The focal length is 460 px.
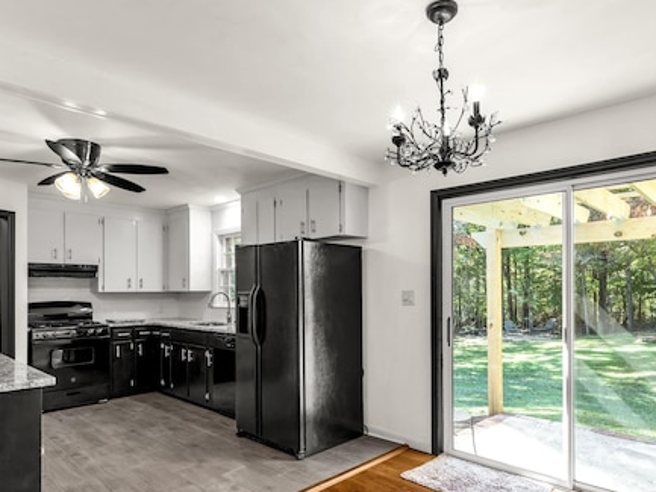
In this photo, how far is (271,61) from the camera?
235 centimetres

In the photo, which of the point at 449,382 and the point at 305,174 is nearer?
the point at 449,382

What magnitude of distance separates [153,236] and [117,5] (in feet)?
15.8

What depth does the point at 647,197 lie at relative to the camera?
2.84 m

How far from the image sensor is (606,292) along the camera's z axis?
9.66 feet

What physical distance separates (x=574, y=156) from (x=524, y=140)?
1.24 feet

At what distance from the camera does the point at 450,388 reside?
12.0ft

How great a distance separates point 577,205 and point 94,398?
206 inches

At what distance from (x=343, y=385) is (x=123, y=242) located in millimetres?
3722

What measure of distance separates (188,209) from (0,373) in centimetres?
406

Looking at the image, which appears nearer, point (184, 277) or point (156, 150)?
point (156, 150)

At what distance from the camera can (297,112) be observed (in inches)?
119

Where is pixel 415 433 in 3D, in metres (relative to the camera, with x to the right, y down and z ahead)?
(0.74, 1.57, 3.76)

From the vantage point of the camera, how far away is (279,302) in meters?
3.79

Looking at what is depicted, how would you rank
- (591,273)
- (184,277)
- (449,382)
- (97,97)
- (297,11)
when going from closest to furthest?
(297,11)
(97,97)
(591,273)
(449,382)
(184,277)

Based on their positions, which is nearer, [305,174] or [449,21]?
[449,21]

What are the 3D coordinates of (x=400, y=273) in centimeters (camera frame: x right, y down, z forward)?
(63, 24, 398)

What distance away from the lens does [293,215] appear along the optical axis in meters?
4.44

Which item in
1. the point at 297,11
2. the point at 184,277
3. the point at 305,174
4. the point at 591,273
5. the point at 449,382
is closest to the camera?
the point at 297,11

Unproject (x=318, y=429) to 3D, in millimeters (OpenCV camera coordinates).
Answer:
(-70, 1501, 3708)

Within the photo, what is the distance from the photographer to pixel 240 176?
4.58 m

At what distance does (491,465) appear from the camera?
10.9ft

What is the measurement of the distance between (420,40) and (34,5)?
1.58 metres
